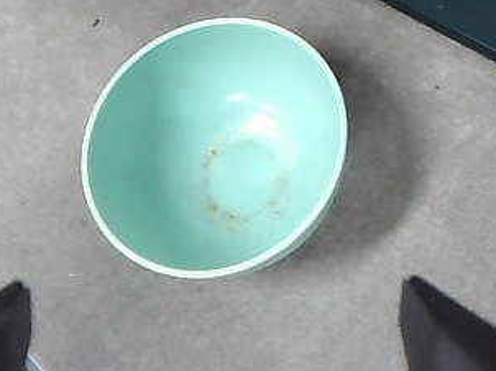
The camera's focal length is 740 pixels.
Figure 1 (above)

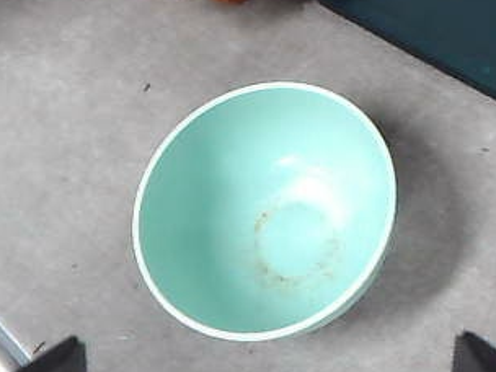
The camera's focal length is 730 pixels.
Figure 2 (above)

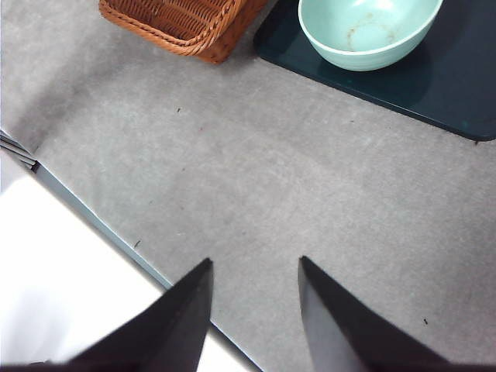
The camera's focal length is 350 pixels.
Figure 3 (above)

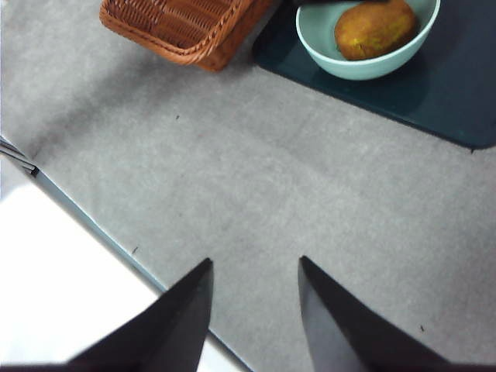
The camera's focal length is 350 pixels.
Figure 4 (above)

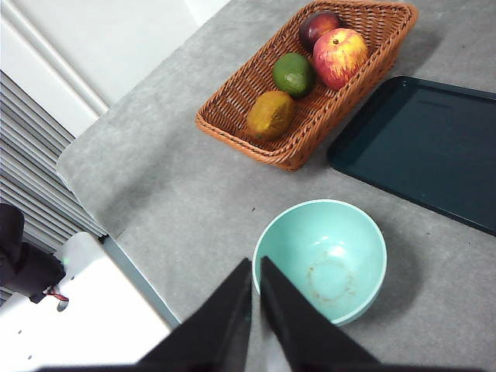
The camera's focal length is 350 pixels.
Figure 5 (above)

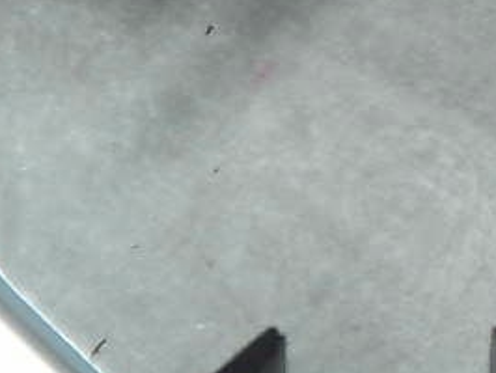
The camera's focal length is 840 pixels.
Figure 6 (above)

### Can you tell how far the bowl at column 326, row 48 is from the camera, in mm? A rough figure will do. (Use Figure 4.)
348mm

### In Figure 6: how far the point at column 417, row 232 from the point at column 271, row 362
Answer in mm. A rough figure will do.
233mm

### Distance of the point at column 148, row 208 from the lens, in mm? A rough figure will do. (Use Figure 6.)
400mm

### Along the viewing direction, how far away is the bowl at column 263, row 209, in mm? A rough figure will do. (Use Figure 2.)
377mm

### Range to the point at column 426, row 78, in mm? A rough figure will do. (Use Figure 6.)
357mm

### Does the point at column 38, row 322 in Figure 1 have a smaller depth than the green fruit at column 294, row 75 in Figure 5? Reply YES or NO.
YES

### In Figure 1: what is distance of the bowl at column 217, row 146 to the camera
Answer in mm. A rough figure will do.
375mm

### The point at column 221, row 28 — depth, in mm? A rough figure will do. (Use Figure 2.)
434mm

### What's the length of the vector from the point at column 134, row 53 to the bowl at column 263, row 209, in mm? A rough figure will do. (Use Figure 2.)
140mm

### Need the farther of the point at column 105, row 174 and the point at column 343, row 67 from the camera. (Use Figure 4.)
The point at column 105, row 174

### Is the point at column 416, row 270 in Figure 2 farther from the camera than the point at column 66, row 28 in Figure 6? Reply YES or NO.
NO

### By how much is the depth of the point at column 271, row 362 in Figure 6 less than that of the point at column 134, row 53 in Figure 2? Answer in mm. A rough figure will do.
337mm

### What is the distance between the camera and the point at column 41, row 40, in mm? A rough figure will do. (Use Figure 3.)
543mm

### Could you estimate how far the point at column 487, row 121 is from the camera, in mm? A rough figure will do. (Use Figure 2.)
356mm

